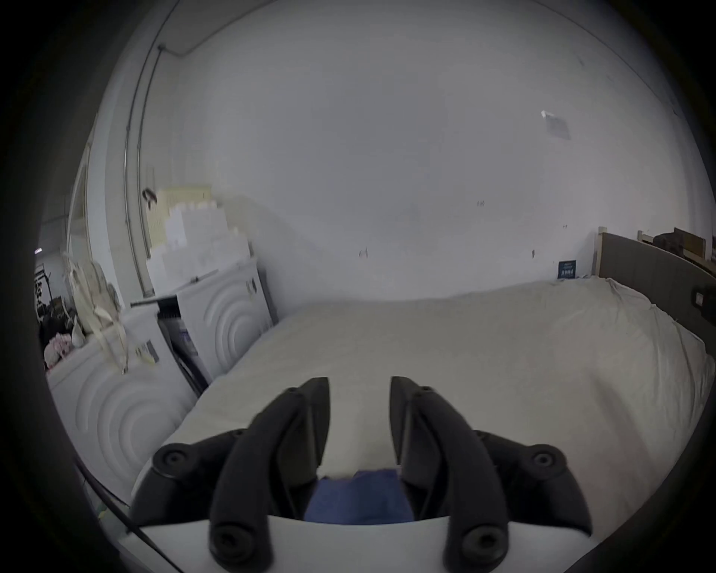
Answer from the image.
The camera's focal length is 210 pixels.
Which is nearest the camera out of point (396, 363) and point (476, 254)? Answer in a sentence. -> Point (396, 363) sits closer.
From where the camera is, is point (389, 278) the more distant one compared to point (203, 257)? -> Yes.
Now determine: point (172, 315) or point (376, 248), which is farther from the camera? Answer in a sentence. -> Point (376, 248) is the farther one.
